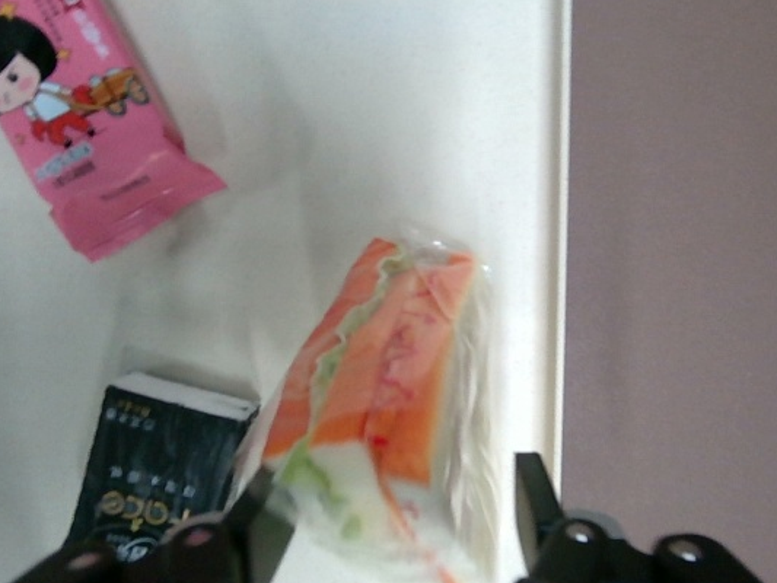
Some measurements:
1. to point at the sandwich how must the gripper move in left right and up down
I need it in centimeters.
left 0.4 / up 2.5
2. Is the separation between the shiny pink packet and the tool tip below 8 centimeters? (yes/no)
No.
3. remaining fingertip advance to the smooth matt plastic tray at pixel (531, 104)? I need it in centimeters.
8.9
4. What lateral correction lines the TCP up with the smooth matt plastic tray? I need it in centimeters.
right 4.5
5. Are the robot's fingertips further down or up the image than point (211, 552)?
Up.
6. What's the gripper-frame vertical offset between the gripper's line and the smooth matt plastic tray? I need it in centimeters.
up 11.4
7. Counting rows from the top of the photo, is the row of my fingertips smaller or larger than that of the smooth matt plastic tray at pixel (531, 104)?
Larger.
